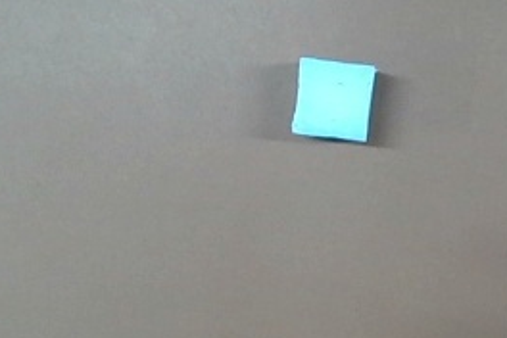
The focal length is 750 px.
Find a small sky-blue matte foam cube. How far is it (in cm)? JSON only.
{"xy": [333, 91], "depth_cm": 59.1}
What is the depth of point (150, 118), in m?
0.66
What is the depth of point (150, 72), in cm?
64.8
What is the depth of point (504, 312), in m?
0.68
